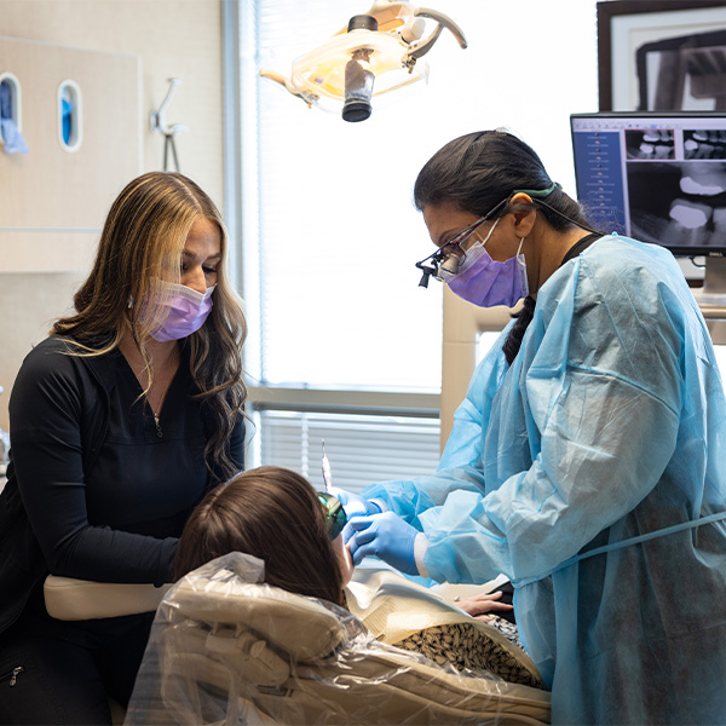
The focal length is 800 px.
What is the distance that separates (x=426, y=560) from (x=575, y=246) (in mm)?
535

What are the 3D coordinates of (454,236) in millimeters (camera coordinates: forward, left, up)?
(1300, -149, 206)

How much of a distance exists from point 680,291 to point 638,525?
335 millimetres

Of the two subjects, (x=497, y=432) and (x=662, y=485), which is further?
(x=497, y=432)

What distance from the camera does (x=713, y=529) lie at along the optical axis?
1084mm

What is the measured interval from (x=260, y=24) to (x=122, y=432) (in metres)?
2.31

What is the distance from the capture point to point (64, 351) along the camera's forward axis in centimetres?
140

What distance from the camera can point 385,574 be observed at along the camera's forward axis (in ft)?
4.23

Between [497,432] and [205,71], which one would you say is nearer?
[497,432]

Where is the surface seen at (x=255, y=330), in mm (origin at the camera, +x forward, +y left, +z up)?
(3352, 451, 135)

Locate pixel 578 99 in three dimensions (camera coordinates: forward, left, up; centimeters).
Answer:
(279, -76, 92)

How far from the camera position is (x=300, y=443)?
3.32 m

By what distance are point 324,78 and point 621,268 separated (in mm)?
693

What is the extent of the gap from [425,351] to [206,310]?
1.62m

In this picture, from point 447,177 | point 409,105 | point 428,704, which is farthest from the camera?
point 409,105

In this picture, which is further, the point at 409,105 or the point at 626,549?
the point at 409,105

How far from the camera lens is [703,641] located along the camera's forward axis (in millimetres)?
1059

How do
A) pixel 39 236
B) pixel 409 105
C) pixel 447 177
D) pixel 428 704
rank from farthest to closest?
1. pixel 409 105
2. pixel 39 236
3. pixel 447 177
4. pixel 428 704

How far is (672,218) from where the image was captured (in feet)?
6.26

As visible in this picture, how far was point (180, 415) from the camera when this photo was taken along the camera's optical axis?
155cm

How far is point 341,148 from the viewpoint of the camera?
3105 mm

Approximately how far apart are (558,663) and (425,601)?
20 cm

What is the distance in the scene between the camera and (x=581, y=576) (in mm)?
1119
